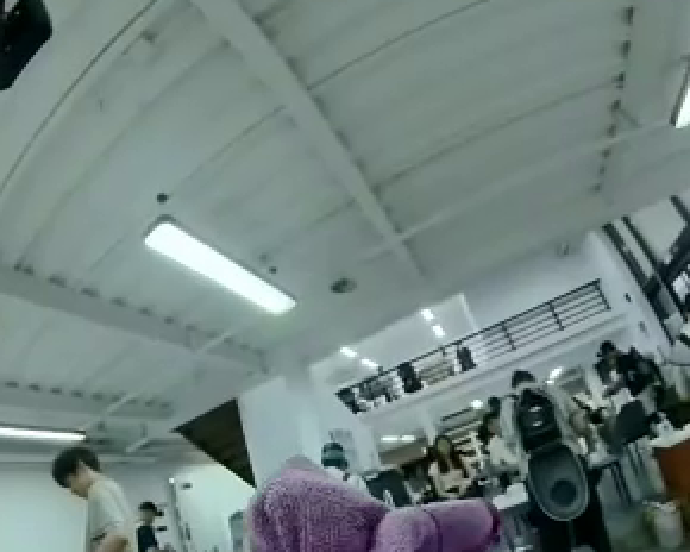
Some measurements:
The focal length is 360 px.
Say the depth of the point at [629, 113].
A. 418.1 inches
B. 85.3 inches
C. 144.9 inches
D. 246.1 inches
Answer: B
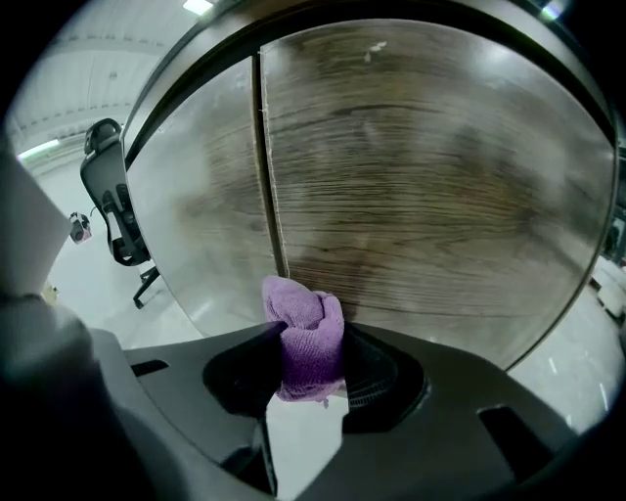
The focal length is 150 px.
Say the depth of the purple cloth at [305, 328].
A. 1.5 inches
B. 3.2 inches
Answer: B
